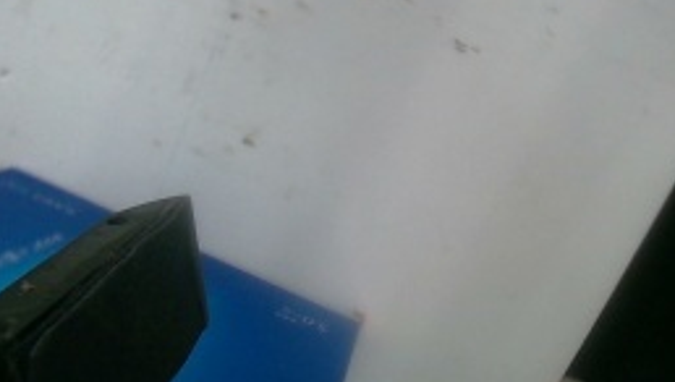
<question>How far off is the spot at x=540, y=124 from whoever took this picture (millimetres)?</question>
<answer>343 millimetres.</answer>
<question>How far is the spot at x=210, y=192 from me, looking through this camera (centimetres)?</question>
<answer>38.3 centimetres.</answer>
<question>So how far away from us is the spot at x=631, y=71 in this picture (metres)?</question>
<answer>0.329 metres.</answer>
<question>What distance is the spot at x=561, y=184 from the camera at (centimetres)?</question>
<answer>34.9 centimetres.</answer>
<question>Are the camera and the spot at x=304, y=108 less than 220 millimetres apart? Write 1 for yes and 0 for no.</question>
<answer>0</answer>
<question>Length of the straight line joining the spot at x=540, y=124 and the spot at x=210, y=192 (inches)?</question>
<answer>8.5 inches.</answer>
